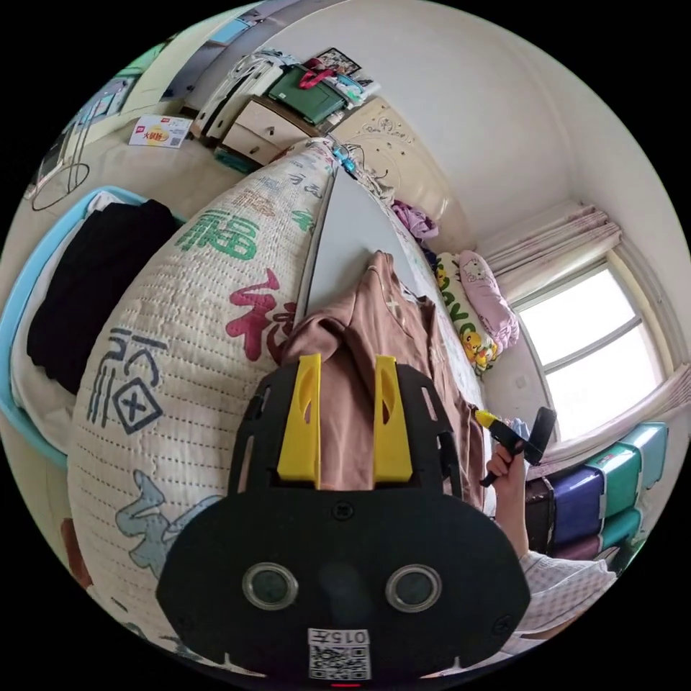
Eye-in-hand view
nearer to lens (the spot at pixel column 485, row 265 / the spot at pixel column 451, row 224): spot at pixel column 485, row 265
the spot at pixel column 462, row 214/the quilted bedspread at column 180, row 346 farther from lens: spot at pixel column 462, row 214
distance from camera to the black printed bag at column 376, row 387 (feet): Not visible
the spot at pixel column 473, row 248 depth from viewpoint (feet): 7.1
